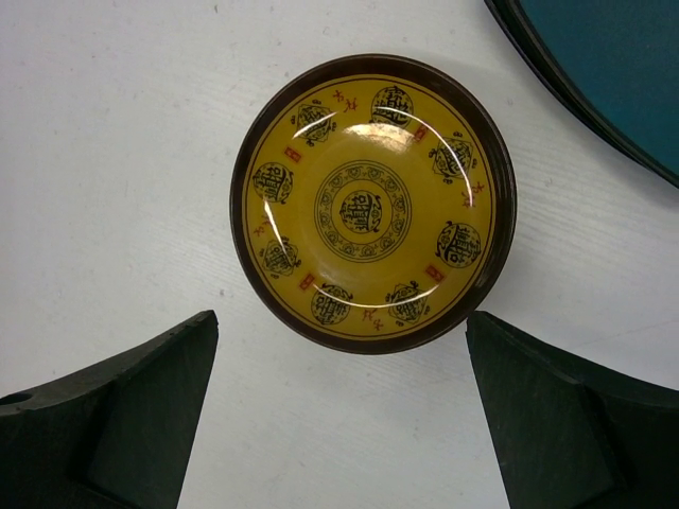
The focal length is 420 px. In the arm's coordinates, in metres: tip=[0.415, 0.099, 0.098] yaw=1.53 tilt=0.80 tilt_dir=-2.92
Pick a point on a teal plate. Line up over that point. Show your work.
Teal plate: pixel (616, 74)
Going straight down, the gripper lands at: (378, 290)
Offset right in the picture ~ 0.111 m
Offset up in the picture ~ 0.103 m
Picture right, in the arm's axes = (cos(yaw), sin(yaw)) = (cos(1.53), sin(1.53)) = (0.041, 0.999)
Picture up, in the arm's axes = (-sin(yaw), cos(yaw)) = (-0.999, 0.041)
Move = offset right * picture right + offset up * picture up = 0.111 * (0.041, 0.999) + 0.103 * (-0.999, 0.041) = (-0.098, 0.115) m
Target = tip + move = (0.415, 0.099) + (-0.098, 0.115) = (0.317, 0.214) m
Length of the move = sqrt((-0.098)**2 + 0.115**2) = 0.151 m
Already lined up (within 0.02 m)? 0.151 >= 0.02, so no
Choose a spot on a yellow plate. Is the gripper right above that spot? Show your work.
Yellow plate: pixel (370, 200)
Going straight down, the gripper lands at: (378, 290)
Offset right in the picture ~ -0.004 m
Offset up in the picture ~ 0.048 m
Picture right, in the arm's axes = (cos(yaw), sin(yaw)) = (cos(1.53), sin(1.53)) = (0.041, 0.999)
Picture up, in the arm's axes = (-sin(yaw), cos(yaw)) = (-0.999, 0.041)
Move = offset right * picture right + offset up * picture up = -0.004 * (0.041, 0.999) + 0.048 * (-0.999, 0.041) = (-0.048, -0.002) m
Target = tip + move = (0.415, 0.099) + (-0.048, -0.002) = (0.367, 0.097) m
Length of the move = sqrt((-0.048)**2 + (-0.002)**2) = 0.048 m
Lined up (within 0.02 m)? 0.048 >= 0.02, so no
